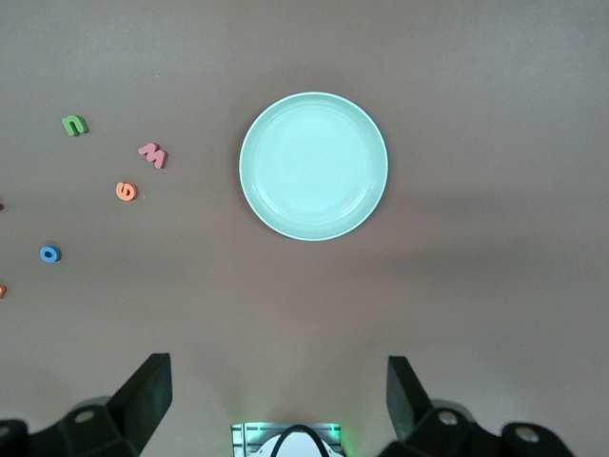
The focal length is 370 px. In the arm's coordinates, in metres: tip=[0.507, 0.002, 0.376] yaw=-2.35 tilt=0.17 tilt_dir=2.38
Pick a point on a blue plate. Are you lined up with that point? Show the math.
Blue plate: at (314, 161)
Where the gripper would land: (295, 196)
Offset right in the picture ~ 0.026 m
Offset up in the picture ~ 0.049 m
Picture right, in the arm's axes = (cos(yaw), sin(yaw)) = (cos(-2.35), sin(-2.35)) = (-0.703, -0.711)
Picture up, in the arm's axes = (-sin(yaw), cos(yaw)) = (0.711, -0.703)
Move = offset right * picture right + offset up * picture up = 0.026 * (-0.703, -0.711) + 0.049 * (0.711, -0.703) = (0.017, -0.053) m
Target = tip + move = (0.507, 0.002) + (0.017, -0.053) = (0.524, -0.051) m
Distance to move = sqrt(0.017**2 + (-0.053)**2) = 0.056 m
Lined up (within 0.02 m)? 0.056 >= 0.02, so no
